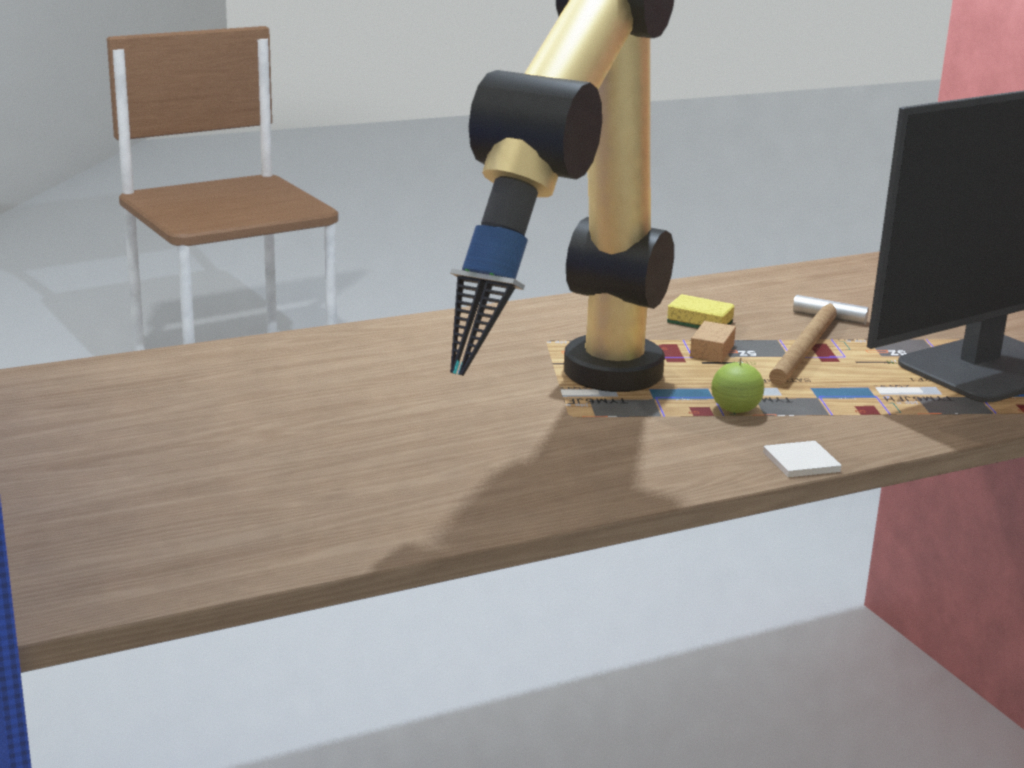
Can you tell how far point [355, 223] is from the camera, in m? Number only. -> 5.14
Can you tell how far the hammer located at [814, 331] is from the camera, in m? Number only. -> 2.14
Can you tell how far the monitor located at [955, 243] is from the camera, in m? Number only. -> 1.95
